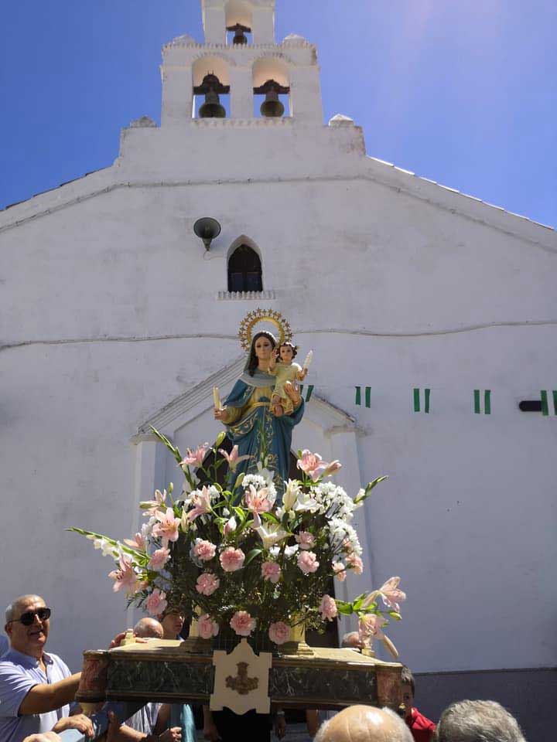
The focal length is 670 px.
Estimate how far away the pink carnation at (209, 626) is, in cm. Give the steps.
Endpoints: (208, 614), (208, 639)
True span: about 11.2 cm
Span in the image = 639 - 614 = 25 px
Distance from the camera = focal length * true span / span in the image = 670 * 11.2 / 25 = 300.2 cm
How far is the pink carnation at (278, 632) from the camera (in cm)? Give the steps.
Endpoints: (279, 621), (279, 645)
True span: about 10.6 cm
Span in the image = 645 - 621 = 24 px
Distance from the camera = focal length * true span / span in the image = 670 * 10.6 / 24 = 295.9 cm
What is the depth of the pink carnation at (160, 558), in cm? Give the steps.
Endpoints: (166, 547), (152, 570)
True span: about 11.9 cm
Span in the image = sqrt((166 - 152)^2 + (570 - 547)^2) = 27 px
Distance from the camera = focal length * true span / span in the image = 670 * 11.9 / 27 = 295.3 cm
